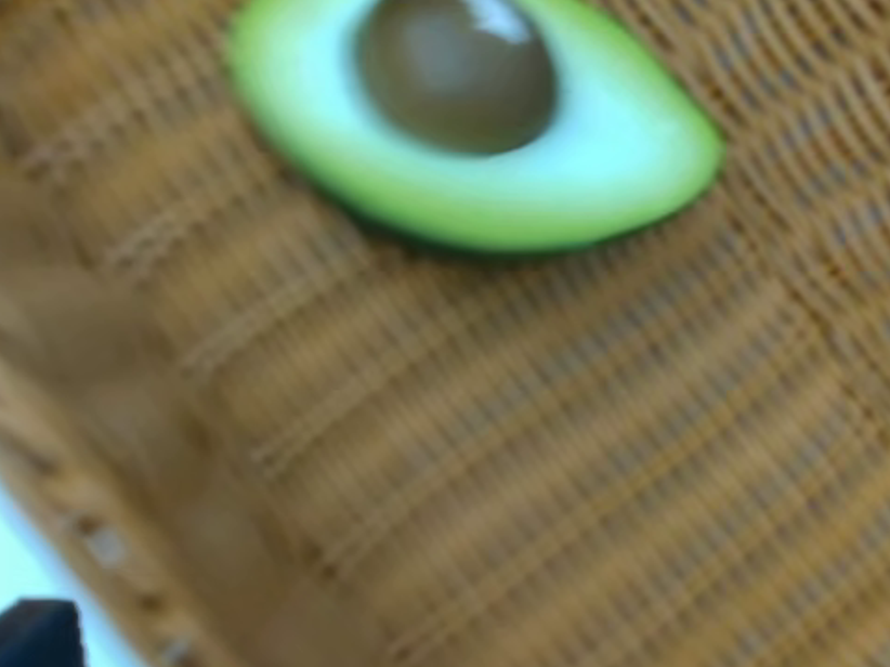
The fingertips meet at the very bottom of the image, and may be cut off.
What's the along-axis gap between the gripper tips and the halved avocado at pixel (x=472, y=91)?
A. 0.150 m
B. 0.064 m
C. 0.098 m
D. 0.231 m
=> C. 0.098 m
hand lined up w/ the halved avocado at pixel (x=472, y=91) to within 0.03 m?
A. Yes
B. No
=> B. No
